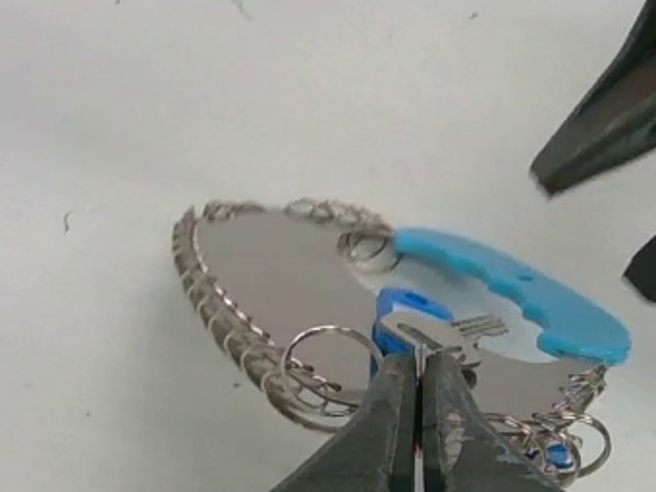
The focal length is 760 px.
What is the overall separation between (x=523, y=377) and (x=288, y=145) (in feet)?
0.571

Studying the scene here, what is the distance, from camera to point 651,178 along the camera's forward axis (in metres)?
0.313

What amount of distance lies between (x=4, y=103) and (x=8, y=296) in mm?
96

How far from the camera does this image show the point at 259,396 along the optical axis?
0.267 meters

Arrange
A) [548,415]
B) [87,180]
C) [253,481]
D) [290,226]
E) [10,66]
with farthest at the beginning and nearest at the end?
[10,66], [87,180], [290,226], [253,481], [548,415]

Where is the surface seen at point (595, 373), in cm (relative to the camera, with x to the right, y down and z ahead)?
(7.1, 3.4, 19.1)

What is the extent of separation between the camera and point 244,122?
334 mm

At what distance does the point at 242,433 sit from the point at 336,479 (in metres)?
0.181

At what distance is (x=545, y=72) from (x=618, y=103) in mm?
234

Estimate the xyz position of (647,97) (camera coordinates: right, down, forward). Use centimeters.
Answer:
(5.2, -2.5, 11.9)

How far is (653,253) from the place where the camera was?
14.6 centimetres

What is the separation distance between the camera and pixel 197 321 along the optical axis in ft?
0.929

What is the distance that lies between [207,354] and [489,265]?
105 mm

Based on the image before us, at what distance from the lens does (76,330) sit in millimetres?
283

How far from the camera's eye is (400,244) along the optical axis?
27.9 cm

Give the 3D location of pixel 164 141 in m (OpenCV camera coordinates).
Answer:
(-0.067, -0.043, 0.329)

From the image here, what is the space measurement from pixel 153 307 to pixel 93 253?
0.034m

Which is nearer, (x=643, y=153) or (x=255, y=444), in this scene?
(x=643, y=153)

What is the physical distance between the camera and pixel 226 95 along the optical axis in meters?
0.343

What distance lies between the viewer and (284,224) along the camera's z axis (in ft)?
0.902

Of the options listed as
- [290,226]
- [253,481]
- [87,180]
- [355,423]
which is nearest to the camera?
[355,423]

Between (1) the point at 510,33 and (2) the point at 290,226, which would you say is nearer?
(2) the point at 290,226
